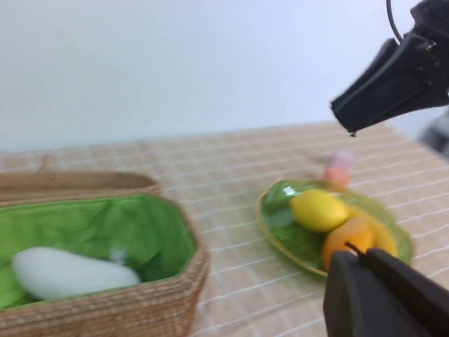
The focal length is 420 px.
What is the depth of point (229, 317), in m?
0.545
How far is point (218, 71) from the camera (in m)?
0.857
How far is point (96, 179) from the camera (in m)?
0.656
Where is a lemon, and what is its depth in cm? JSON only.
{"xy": [320, 211], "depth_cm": 64.8}
